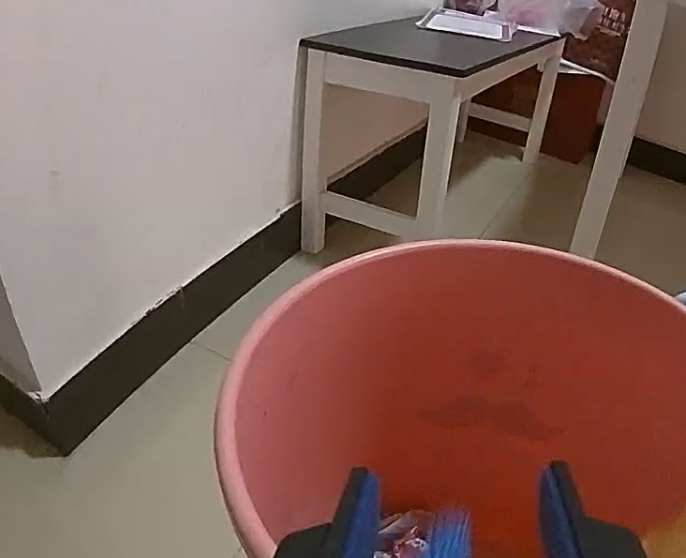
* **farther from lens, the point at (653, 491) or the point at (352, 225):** The point at (352, 225).
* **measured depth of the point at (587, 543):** 8 cm.
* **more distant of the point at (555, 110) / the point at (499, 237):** The point at (555, 110).
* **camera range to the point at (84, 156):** 69 cm.
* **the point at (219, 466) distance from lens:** 17 cm.
